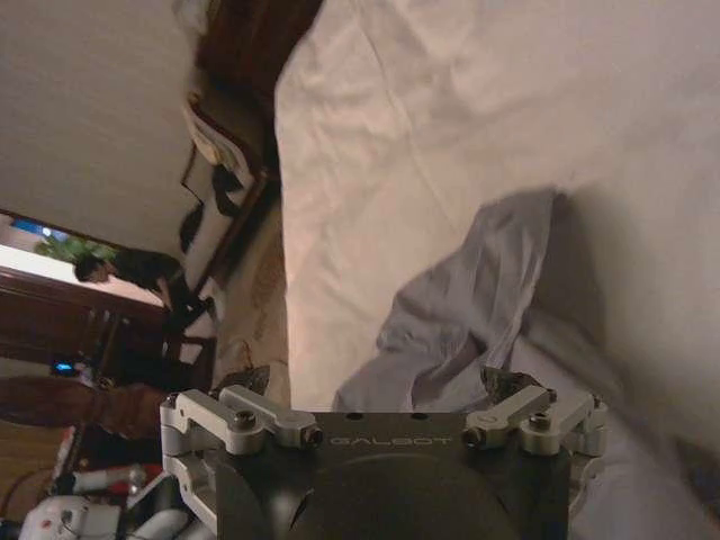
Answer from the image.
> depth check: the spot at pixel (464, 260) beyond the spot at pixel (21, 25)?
no
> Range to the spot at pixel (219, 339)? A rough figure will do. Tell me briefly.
Looks like 12 ft.
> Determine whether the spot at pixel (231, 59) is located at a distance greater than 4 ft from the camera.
yes
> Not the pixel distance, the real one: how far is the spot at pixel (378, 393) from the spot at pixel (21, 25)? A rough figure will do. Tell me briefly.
Roughly 12 ft in a straight line.
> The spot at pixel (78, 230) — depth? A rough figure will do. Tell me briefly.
Around 13 ft.
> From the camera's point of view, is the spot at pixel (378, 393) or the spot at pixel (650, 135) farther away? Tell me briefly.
the spot at pixel (378, 393)
